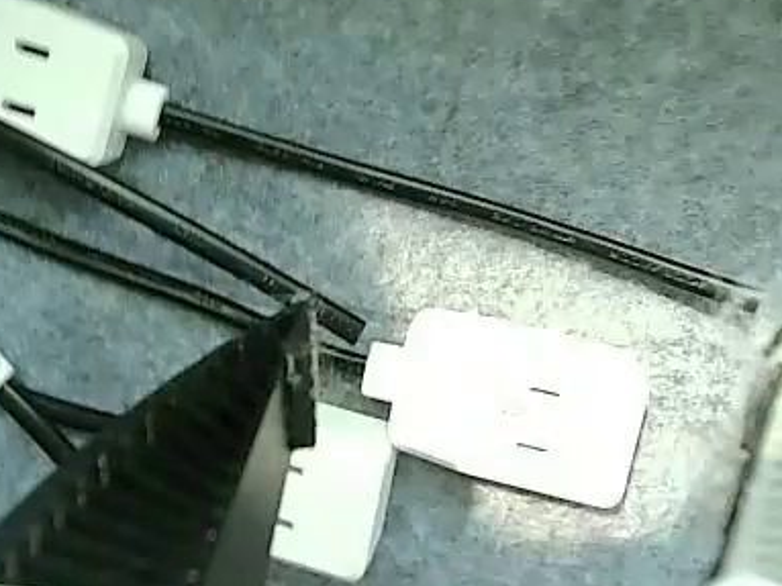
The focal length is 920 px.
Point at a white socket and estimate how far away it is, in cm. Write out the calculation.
Pixel: (517, 405)
Edge pixels: (365, 364), (640, 437)
Apparent span = sqrt((640 - 365)^2 + (437 - 364)^2) = 285 px
Physical span ≈ 6.2 cm
Depth = focal length * physical span / apparent span = 920 * 6.2 / 285 = 20.0 cm
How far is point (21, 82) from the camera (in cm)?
18.8
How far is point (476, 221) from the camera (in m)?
0.205
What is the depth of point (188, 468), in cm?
9.8
